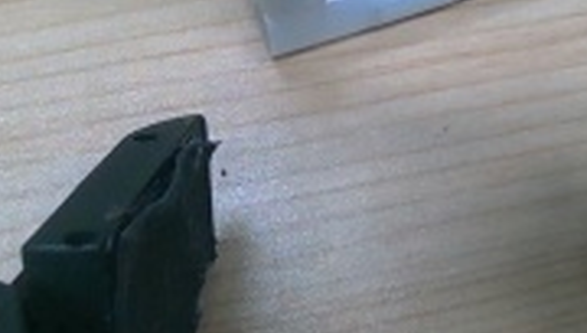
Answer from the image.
Pixel (8, 158) sits 117 millimetres from the camera.
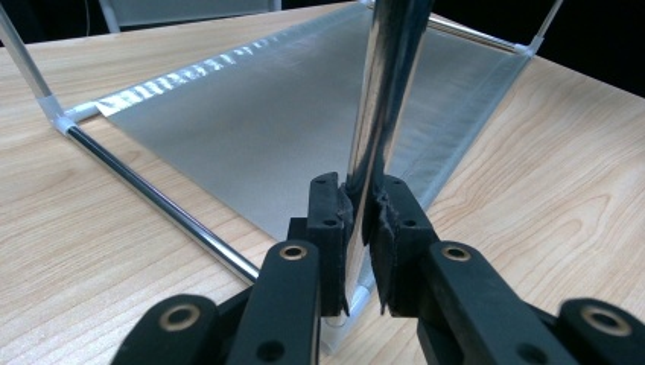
Pixel (516, 268) sits 196 millimetres from the camera.
